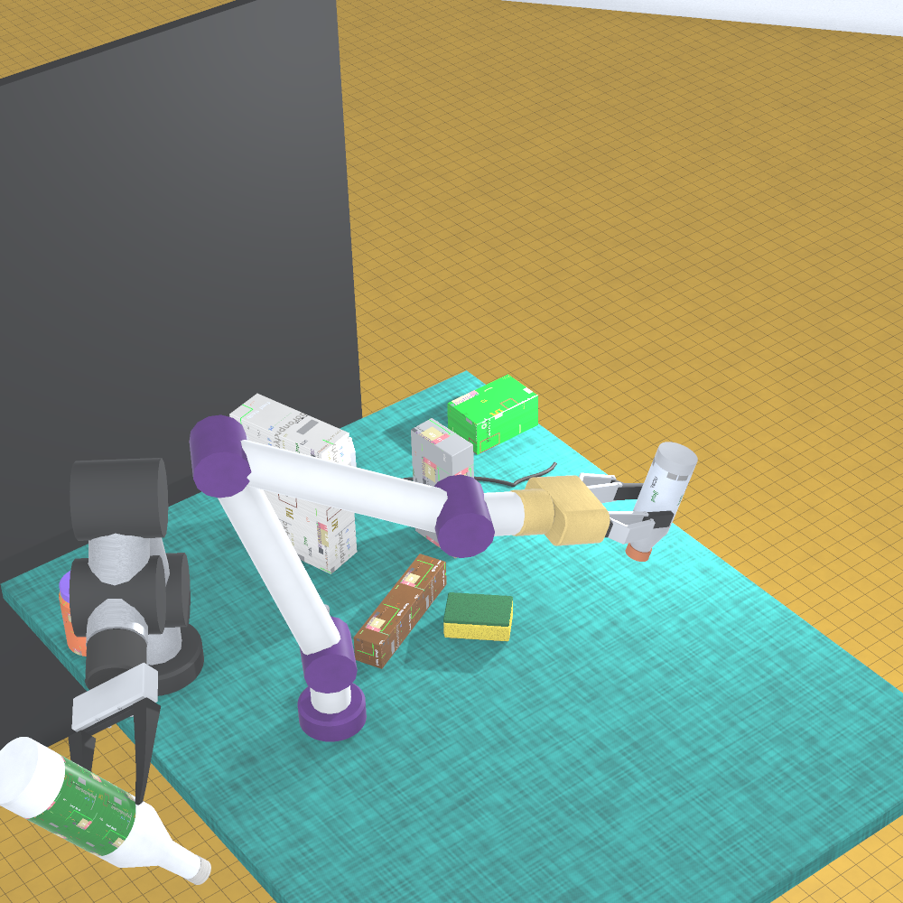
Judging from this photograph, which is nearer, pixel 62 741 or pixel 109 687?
pixel 109 687

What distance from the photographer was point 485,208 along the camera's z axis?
193.63 inches

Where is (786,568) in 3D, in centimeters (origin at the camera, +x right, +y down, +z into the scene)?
(61.6, 21.5, 387.2)

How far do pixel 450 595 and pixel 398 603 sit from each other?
0.072 meters

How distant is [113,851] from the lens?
2288 millimetres

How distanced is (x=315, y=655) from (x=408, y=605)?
0.244 meters

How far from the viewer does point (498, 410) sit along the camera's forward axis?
3075mm

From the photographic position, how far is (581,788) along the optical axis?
8.369 feet

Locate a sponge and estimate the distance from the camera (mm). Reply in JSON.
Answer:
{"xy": [478, 617], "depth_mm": 2753}

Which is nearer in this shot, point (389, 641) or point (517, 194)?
point (389, 641)

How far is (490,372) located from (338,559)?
5.122 feet

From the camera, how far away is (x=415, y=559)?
9.301 ft

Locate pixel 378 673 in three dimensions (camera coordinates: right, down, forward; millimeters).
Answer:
(-94, 287, 2721)

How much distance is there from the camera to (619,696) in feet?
8.778

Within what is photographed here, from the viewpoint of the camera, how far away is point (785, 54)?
18.034 feet

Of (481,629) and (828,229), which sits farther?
(828,229)

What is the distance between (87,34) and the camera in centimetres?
569.1

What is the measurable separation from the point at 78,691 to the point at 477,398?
3.048ft
